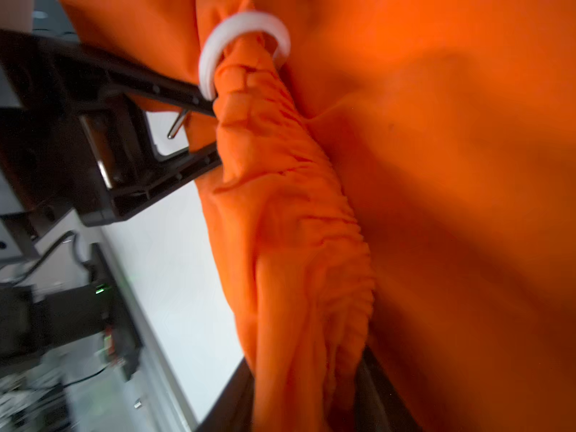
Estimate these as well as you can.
> Could you check which is nearer to the camera, the point at x=231, y=393 or the point at x=253, y=32?
The point at x=231, y=393 is closer.
> Could you check which is nearer to the camera, the point at x=164, y=409 or the point at x=327, y=17?
The point at x=327, y=17 is closer.
> What is the distance between the camera and the point at x=395, y=82?
Approximately 3.2 inches.
> Guess how far the point at x=50, y=120 is from the lens.
Roughly 3.7 inches from the viewpoint.
> Distance of the point at x=232, y=93 from the lens?
3.6 inches, roughly.
> From the point at x=50, y=120, how far is the point at x=327, y=17?
Close to 4.4 inches.
